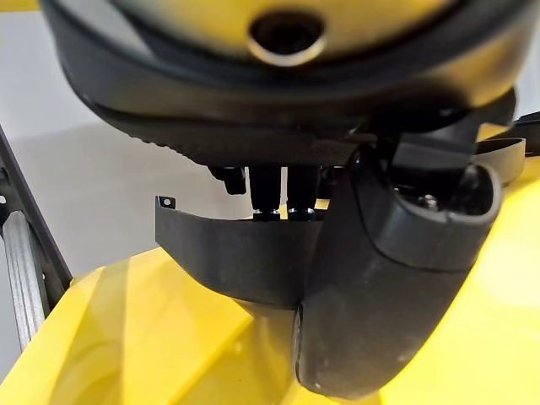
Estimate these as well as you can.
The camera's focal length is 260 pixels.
* **the spot at pixel (181, 359) vs the spot at pixel (362, 180) nearer:** The spot at pixel (362, 180)
* **the spot at pixel (500, 107) vs the spot at pixel (312, 160) nearer:** The spot at pixel (500, 107)
* **the spot at pixel (299, 334) vs the spot at pixel (327, 129) nearer:** The spot at pixel (327, 129)
* **the spot at pixel (313, 339) z distance from camera:** 8.3 cm
* **the spot at pixel (362, 180) to the spot at pixel (312, 160) dist:** 2.3 cm
